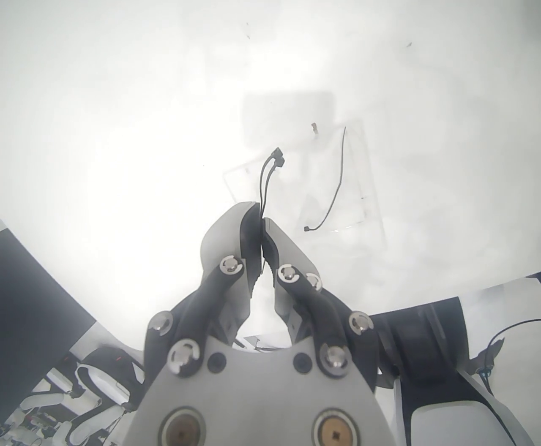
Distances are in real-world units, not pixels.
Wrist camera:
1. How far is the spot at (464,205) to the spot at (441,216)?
Roughly 0.019 metres in a straight line.
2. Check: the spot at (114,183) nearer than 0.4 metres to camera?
Yes.
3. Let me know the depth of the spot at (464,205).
I'd say 0.156 metres.
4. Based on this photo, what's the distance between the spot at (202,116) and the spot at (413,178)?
About 0.177 metres, straight-line.
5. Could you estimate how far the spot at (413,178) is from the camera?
The spot at (413,178) sits about 0.155 metres away.
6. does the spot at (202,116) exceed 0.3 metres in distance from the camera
No.
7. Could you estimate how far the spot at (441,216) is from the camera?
Around 0.164 metres.
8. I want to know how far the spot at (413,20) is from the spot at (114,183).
Approximately 0.289 metres.
